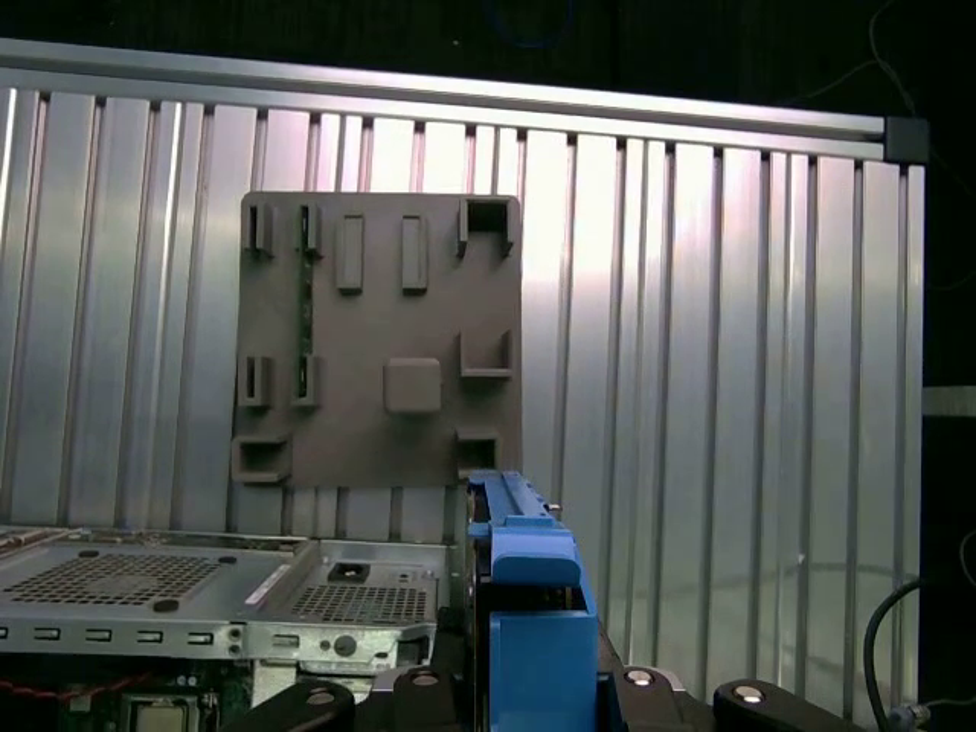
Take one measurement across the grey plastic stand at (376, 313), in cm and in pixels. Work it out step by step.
Actual size ≈ 21.5 cm
Edge pixels: (376, 194), (376, 485)
Size in the image = 485 − 194 = 291 px
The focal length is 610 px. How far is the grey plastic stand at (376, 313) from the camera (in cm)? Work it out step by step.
Distance = focal length × actual size ÷ size in the image = 610 × 21.5 ÷ 291 = 45.1 cm
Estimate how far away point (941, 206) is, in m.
1.379
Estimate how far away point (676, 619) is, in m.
0.459
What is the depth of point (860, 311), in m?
0.482
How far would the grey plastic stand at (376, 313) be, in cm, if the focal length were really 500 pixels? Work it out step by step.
Distance = focal length × actual size ÷ size in the image = 500 × 21.5 ÷ 291 = 36.9 cm
